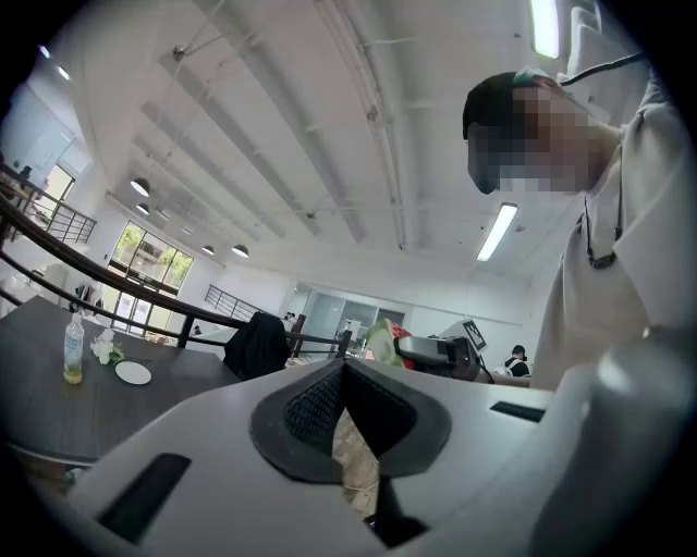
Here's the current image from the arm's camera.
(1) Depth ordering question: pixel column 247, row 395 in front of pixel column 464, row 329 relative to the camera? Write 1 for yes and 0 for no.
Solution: 1
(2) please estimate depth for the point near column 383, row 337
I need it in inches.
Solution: Around 8.6 in.
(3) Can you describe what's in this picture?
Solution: A wide-angle view shows a person in a cap and light top leaning in on the right, with a dark table holding a bottle, white flowers and a plate on the left, inside a large white room with railings and ceiling lights.
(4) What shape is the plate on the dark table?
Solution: The plate is round.
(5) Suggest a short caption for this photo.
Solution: Fisheye view of a bright indoor space
